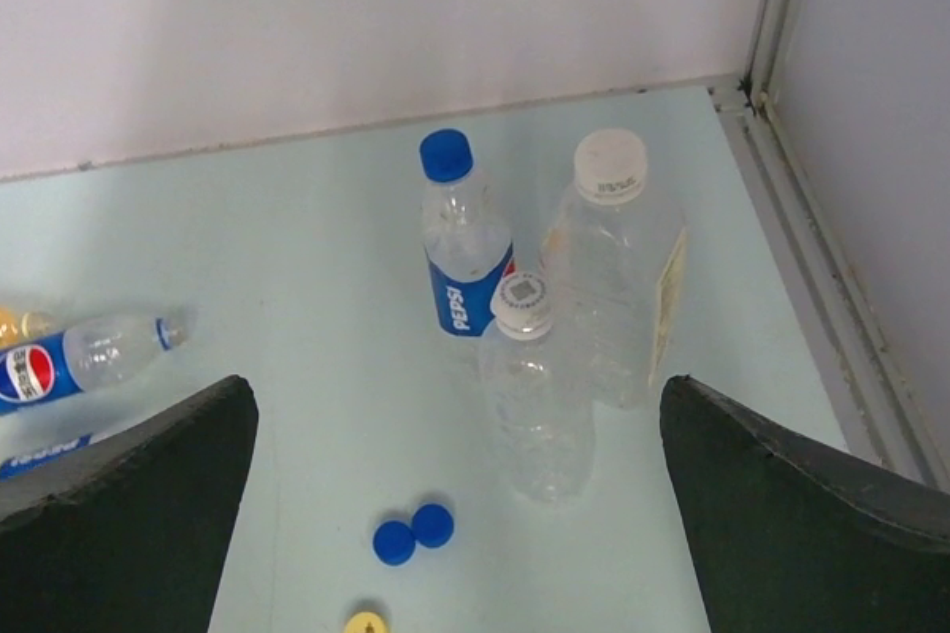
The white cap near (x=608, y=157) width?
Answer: 0.039 metres
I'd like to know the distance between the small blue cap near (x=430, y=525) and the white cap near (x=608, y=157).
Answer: 0.288 metres
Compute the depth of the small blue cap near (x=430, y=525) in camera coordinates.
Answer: 0.494 metres
